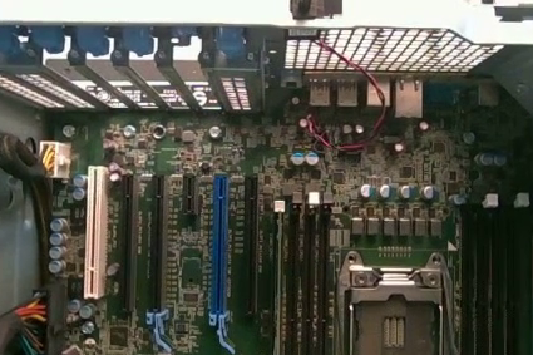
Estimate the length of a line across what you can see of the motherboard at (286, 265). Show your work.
Actual span ≈ 31.4 cm
Opposite edges: (56, 274), (522, 256)
Span in pixels = √((522 − 56)² + (274 − 256)²) = 466 px
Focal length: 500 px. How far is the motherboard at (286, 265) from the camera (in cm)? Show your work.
Depth = focal length × actual span ÷ span in pixels = 500 × 31.4 ÷ 466 = 33.7 cm
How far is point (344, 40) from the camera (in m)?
0.248
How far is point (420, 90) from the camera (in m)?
0.307
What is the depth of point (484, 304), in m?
0.326
